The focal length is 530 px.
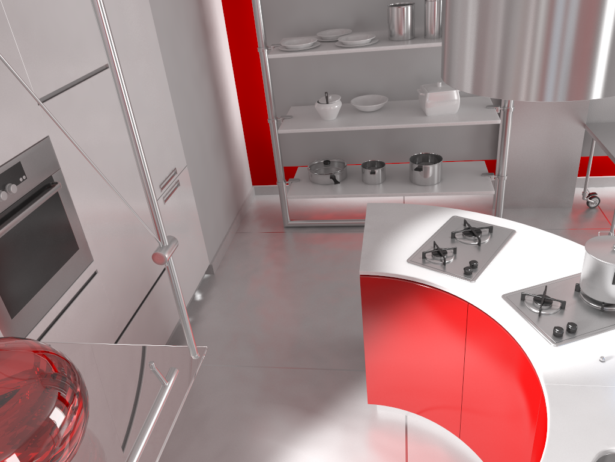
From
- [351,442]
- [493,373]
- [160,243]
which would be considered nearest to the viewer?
[160,243]

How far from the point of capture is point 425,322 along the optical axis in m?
2.21

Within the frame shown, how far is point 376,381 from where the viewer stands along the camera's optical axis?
8.22 feet

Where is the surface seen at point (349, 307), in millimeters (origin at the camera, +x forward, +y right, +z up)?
(3400, 266, -489)

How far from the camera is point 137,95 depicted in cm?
283

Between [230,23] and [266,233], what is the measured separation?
169 cm

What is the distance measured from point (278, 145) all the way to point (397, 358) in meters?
2.12

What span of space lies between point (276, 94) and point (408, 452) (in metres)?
2.79

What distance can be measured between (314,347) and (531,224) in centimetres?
204

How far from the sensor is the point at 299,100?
164 inches

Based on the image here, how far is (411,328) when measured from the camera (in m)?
2.27

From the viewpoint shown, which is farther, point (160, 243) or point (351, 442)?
point (351, 442)

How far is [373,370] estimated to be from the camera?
8.11 feet

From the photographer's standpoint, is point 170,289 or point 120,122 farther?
point 170,289

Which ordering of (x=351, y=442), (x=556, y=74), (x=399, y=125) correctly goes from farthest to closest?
1. (x=399, y=125)
2. (x=351, y=442)
3. (x=556, y=74)

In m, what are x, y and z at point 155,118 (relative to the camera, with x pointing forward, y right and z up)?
(3.03, -0.87, 0.64)

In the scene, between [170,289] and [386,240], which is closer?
[386,240]

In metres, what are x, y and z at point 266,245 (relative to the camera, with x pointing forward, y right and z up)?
(4.17, -0.32, -0.11)

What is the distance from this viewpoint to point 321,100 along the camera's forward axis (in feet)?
12.3

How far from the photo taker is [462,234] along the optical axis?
7.69 ft

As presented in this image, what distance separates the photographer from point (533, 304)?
189 cm

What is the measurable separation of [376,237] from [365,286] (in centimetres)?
28

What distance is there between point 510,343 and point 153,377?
1447 mm
